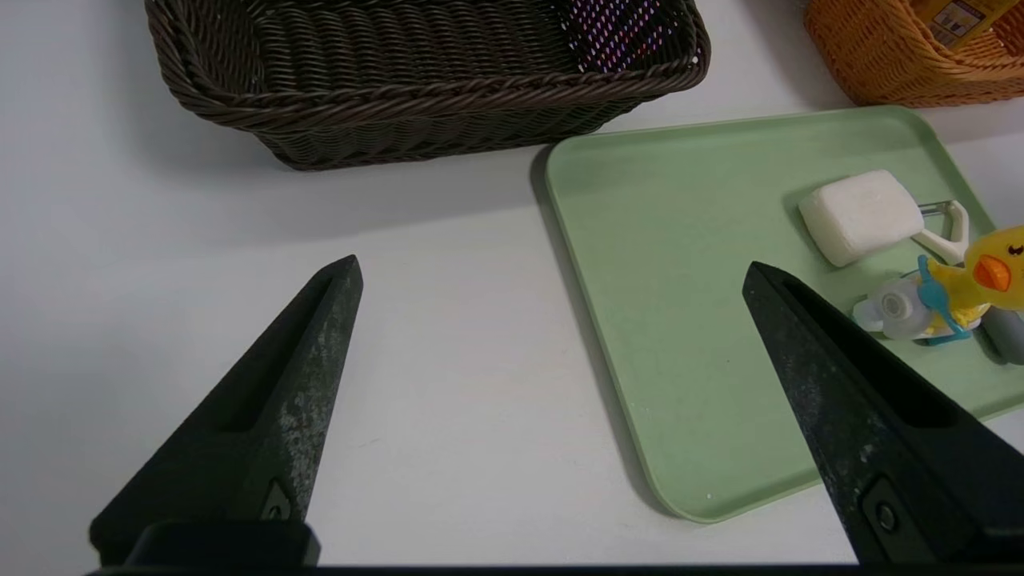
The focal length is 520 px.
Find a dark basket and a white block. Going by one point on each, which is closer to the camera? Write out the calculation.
Dark basket: pixel (378, 106), depth: about 24.5 cm
White block: pixel (862, 213), depth: about 38.1 cm
Depths: 24.5 < 38.1
Answer: dark basket
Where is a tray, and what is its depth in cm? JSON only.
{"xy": [677, 197], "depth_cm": 38.7}
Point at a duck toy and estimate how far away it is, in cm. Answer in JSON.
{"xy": [926, 306], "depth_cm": 33.6}
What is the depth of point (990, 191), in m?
0.467
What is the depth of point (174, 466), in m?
0.068
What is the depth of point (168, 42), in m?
0.231
